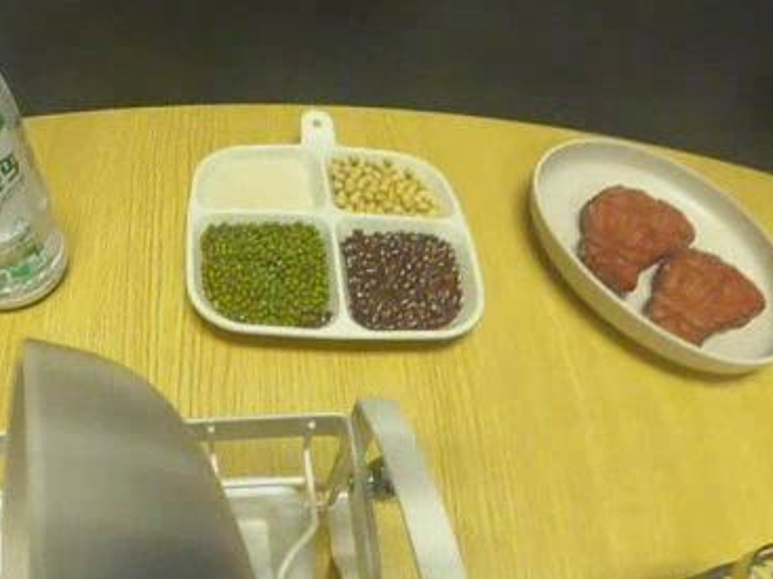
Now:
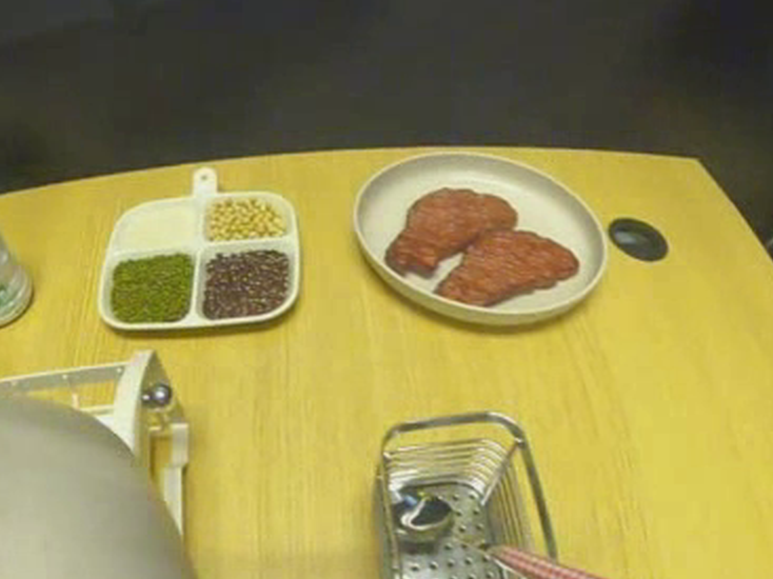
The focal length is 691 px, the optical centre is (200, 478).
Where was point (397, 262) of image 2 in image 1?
[596, 273]
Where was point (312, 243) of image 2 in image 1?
[477, 233]
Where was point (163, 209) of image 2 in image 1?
[261, 158]
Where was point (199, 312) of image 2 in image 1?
[348, 315]
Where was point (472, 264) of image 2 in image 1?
[673, 289]
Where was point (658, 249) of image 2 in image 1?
out of view
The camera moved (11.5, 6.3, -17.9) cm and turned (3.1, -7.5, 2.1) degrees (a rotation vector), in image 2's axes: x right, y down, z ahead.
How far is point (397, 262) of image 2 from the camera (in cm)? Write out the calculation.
Match in image 1: (596, 273)
Lens distortion: too large to triangulate
Estimated depth ≈ 48.7 cm
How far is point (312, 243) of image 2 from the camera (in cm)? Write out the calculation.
Match in image 1: (477, 233)
Lens distortion: too large to triangulate
Estimated depth ≈ 54.1 cm
